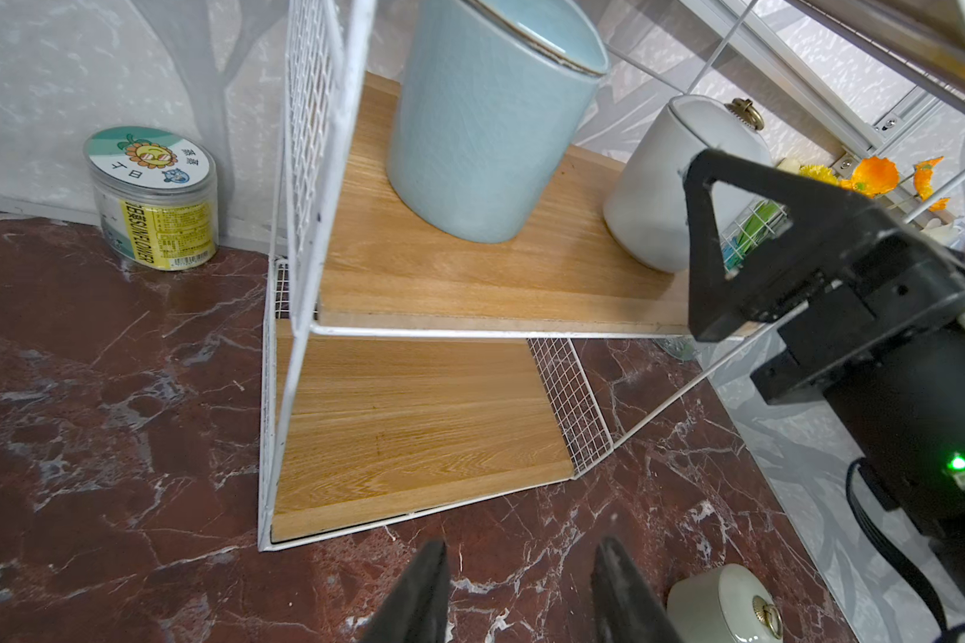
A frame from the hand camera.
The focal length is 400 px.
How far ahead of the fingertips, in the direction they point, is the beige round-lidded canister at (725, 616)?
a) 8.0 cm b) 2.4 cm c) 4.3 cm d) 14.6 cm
d
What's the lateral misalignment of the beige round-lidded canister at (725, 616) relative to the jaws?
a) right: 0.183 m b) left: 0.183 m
a
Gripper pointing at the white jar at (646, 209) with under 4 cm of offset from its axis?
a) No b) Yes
a
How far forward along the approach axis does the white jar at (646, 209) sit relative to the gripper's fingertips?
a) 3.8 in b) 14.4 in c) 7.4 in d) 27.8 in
c
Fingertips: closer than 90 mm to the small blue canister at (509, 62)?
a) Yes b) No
b
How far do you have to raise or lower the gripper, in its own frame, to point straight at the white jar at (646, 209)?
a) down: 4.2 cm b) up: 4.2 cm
b
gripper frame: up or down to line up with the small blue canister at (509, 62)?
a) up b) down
a
